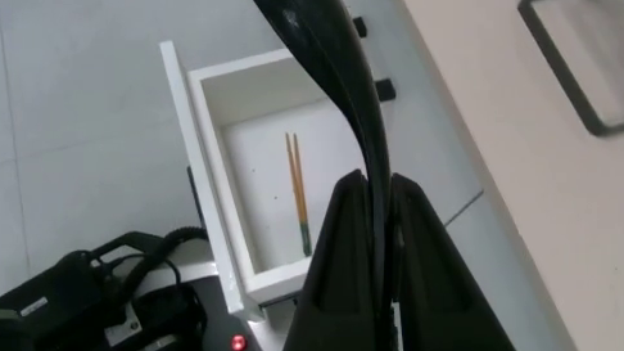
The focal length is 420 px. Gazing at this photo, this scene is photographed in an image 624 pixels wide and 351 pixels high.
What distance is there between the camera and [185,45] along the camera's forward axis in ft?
3.984

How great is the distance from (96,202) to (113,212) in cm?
5.3

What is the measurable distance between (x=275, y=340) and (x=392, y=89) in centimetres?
51.4

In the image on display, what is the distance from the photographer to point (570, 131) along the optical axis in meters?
0.262

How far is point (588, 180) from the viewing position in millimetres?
250

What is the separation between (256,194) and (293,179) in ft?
0.212

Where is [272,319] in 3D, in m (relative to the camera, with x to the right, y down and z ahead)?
(-0.070, 0.258, 0.745)

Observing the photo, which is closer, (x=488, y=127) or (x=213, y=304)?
(x=488, y=127)

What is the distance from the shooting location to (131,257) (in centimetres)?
76.3

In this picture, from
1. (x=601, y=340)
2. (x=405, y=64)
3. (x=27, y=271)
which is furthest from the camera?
(x=27, y=271)

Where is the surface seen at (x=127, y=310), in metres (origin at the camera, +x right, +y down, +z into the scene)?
(-0.331, 0.245, 0.773)

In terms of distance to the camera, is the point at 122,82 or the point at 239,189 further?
the point at 122,82

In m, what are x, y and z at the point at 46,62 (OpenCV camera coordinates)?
(-0.725, -0.308, 1.231)

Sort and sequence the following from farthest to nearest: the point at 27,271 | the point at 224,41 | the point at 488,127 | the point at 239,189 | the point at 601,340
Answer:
the point at 224,41, the point at 27,271, the point at 239,189, the point at 488,127, the point at 601,340

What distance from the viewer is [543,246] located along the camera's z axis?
23.4 cm

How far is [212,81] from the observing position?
61.7cm

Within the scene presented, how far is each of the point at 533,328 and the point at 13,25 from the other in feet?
4.973

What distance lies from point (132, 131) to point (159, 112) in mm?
84

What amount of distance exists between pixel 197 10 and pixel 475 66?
1133 mm

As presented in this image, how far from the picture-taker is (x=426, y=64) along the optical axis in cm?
29.2

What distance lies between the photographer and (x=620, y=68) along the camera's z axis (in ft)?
0.898

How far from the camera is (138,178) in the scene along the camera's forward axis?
108.7cm

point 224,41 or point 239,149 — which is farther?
point 224,41
